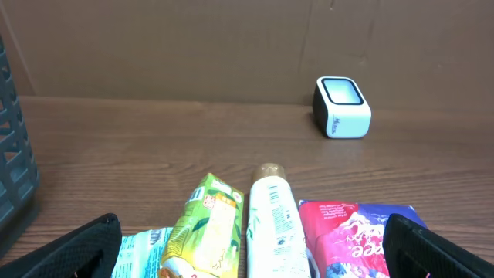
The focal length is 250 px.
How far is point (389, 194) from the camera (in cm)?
36.6
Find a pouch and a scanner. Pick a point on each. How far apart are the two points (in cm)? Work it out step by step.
Pouch: pixel (210, 231), depth ≈ 24.0 cm
Scanner: pixel (342, 107), depth ≈ 47.8 cm
Difference in the image plane ≈ 26.3 cm
Depth difference = 47.8 - 24.0 = 23.8 cm
Total distance = √(difference in the image plane² + depth difference²) = √(26.3² + 23.8²) = 35.5 cm
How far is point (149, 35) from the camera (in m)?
0.55
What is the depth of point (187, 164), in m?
0.40
